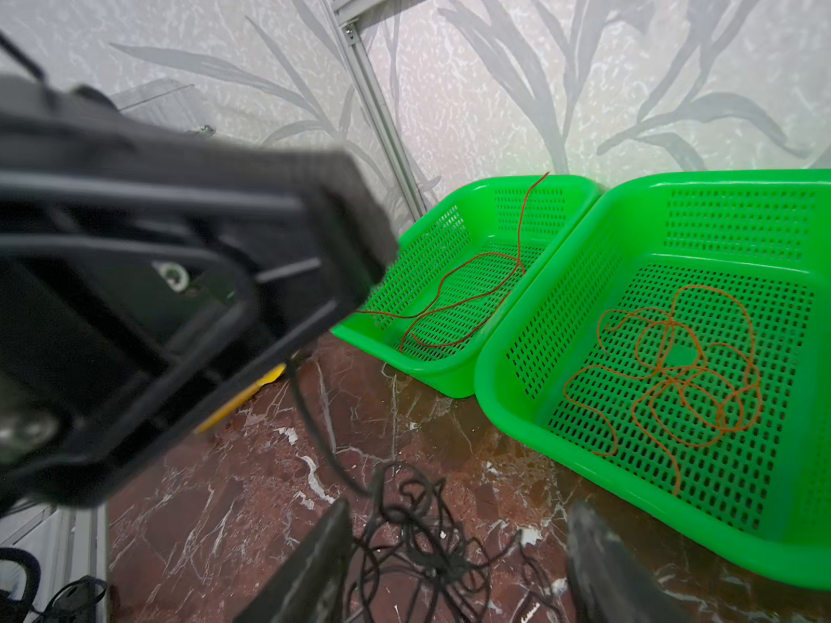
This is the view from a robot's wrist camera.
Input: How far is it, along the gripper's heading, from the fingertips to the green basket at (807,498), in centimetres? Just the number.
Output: 9.7
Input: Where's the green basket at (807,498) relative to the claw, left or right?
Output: right
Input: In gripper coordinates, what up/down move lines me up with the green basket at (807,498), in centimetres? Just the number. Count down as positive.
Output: 12.6
